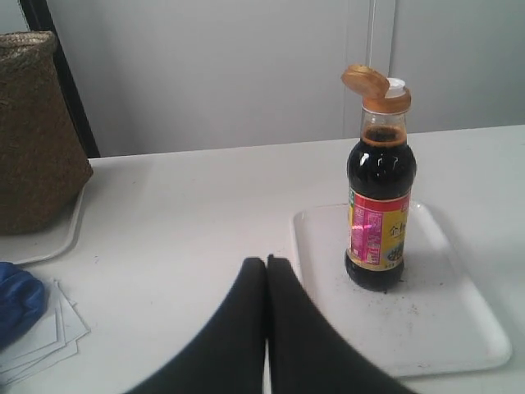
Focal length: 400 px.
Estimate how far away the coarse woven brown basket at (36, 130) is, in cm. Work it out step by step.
Real span ≈ 27.6 cm
Edges: (46, 31), (46, 226)
Span in the image = 226 - 31 = 195 px
Depth = focal length × real span / span in the image = 400 × 27.6 / 195 = 56.6 cm
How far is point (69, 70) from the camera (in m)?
1.09
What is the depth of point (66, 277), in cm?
52.0
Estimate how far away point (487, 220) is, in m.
0.55
